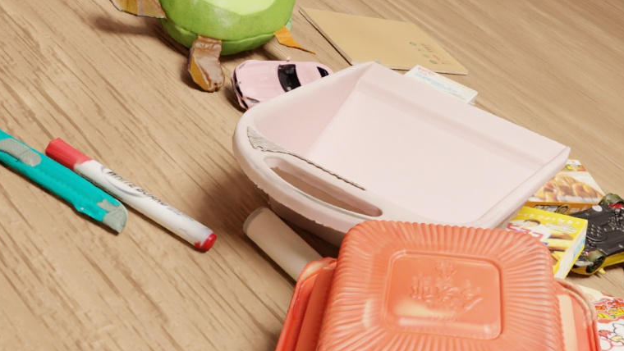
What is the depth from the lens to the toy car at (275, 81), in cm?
76.7
